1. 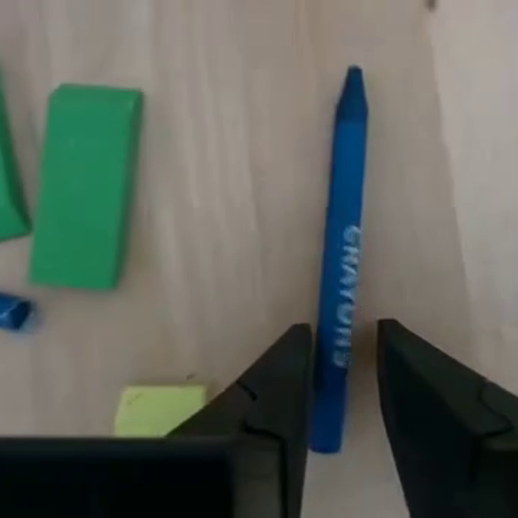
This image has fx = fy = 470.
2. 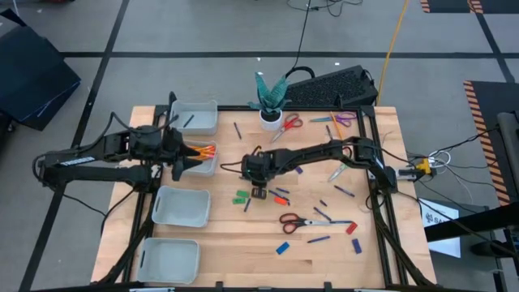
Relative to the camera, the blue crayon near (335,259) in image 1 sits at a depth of 104 millimeters.
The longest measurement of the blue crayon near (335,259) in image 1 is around 88 millimeters.
